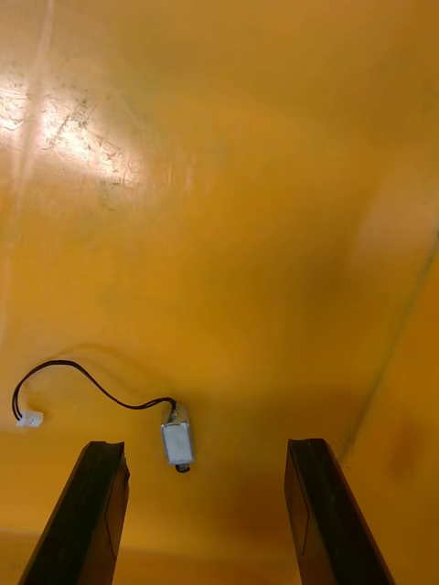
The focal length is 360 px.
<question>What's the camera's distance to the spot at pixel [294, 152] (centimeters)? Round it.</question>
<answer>12 cm</answer>
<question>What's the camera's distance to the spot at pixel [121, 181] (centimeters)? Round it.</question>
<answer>12 cm</answer>
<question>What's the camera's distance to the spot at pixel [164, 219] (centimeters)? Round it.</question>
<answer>13 cm</answer>
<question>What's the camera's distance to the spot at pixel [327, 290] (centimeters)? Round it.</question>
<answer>14 cm</answer>
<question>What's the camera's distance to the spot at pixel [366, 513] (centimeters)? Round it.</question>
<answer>14 cm</answer>
